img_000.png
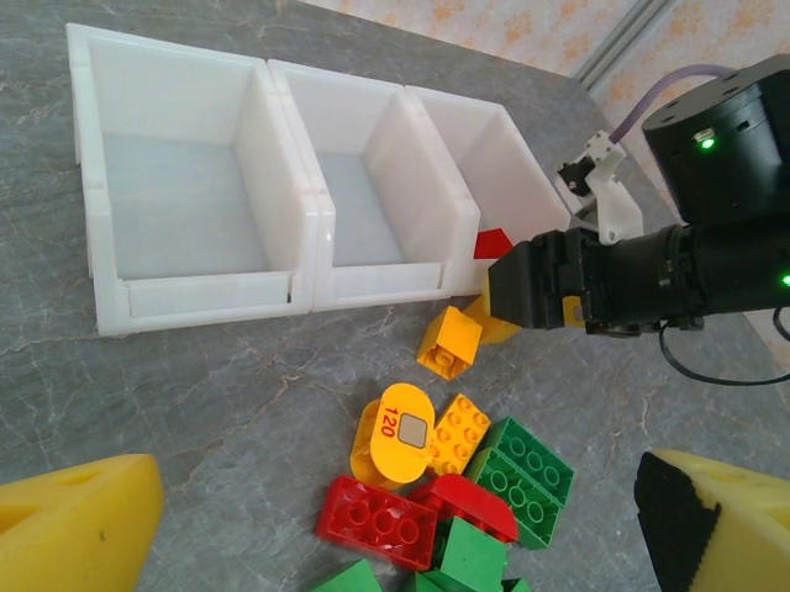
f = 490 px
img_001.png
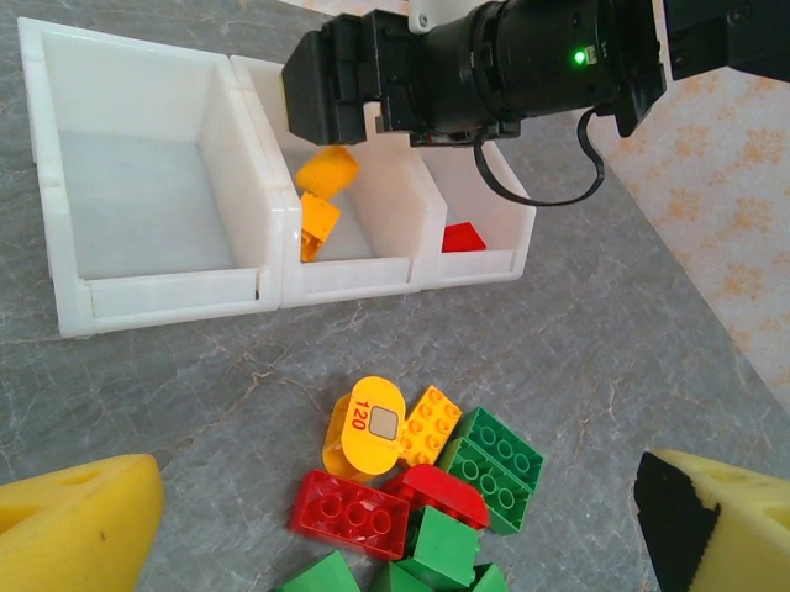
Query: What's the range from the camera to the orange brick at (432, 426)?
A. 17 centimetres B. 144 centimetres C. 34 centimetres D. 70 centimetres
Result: C
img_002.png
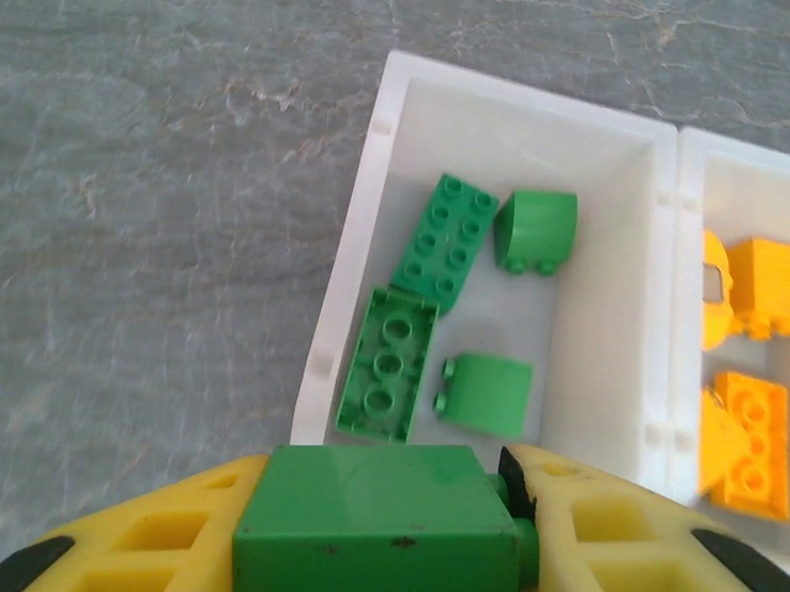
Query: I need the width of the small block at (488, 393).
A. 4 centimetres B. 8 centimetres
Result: A
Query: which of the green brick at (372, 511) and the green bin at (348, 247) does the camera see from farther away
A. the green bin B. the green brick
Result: A
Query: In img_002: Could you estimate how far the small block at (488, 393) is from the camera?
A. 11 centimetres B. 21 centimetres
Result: B
